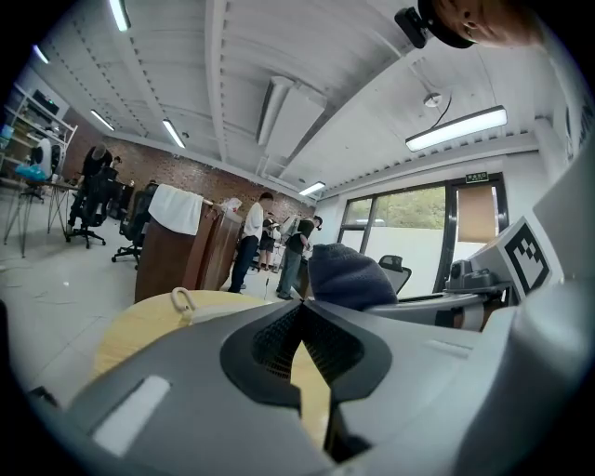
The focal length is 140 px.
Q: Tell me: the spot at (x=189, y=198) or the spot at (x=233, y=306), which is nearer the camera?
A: The spot at (x=233, y=306).
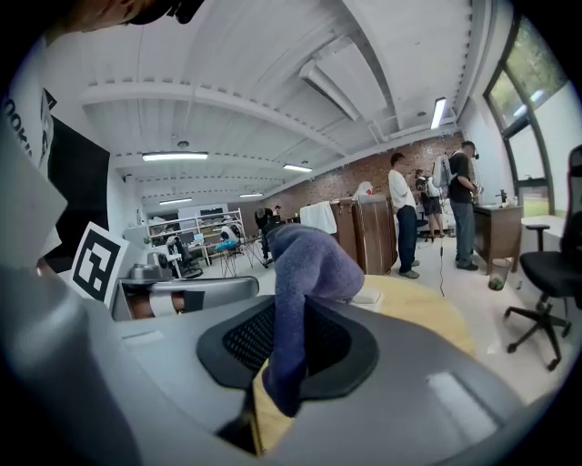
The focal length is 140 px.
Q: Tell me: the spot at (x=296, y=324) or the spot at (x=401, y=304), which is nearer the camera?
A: The spot at (x=296, y=324).
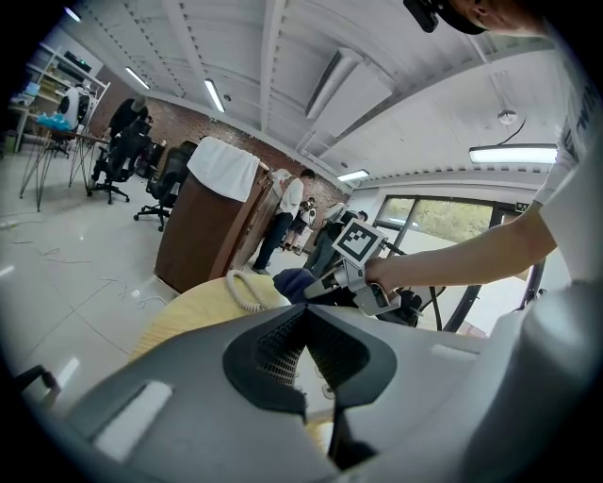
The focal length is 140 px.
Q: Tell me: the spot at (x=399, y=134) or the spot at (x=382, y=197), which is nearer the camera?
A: The spot at (x=399, y=134).
